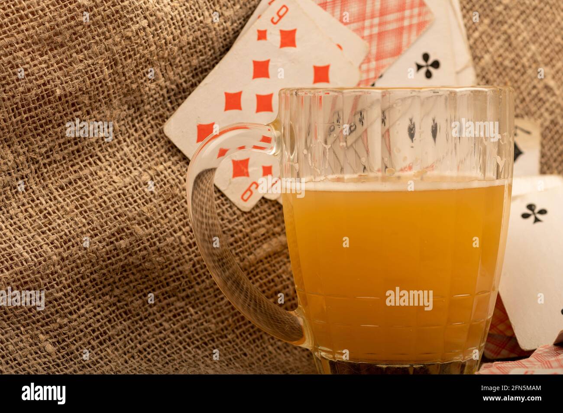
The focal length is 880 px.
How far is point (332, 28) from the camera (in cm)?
45.1
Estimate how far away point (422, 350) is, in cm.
33.5
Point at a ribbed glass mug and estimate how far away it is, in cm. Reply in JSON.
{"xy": [378, 223], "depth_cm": 32.4}
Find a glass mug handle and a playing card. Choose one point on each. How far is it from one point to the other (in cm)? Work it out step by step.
Glass mug handle: pixel (211, 226), depth ≈ 35.3 cm
Playing card: pixel (526, 146), depth ≈ 48.8 cm
Difference across the image ≈ 16.8 cm
Depth difference = 48.8 − 35.3 = 13.5 cm
Straight-line distance = √(difference across the image² + depth difference²) = √(16.8² + 13.5²) = 21.6 cm
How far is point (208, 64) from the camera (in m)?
0.43
